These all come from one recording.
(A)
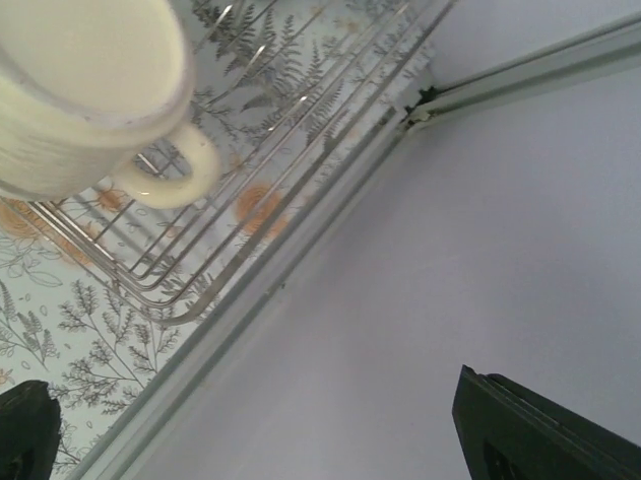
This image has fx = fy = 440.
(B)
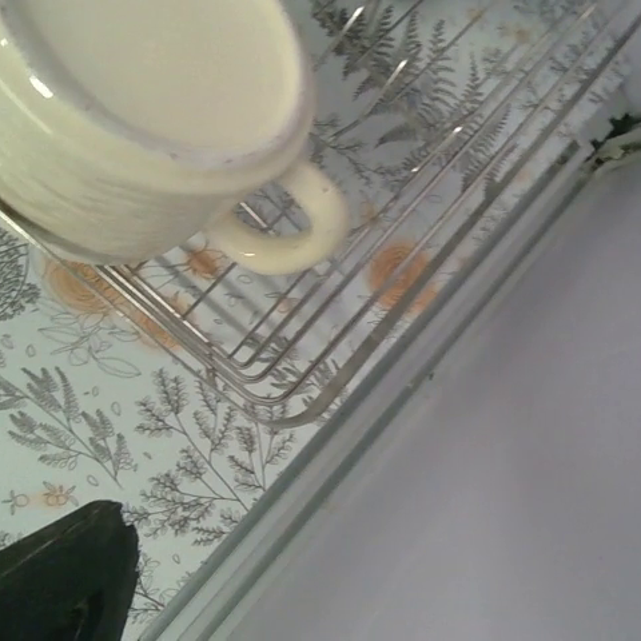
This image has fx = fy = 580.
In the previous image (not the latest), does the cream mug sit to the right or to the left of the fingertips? left
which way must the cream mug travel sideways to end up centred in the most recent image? right
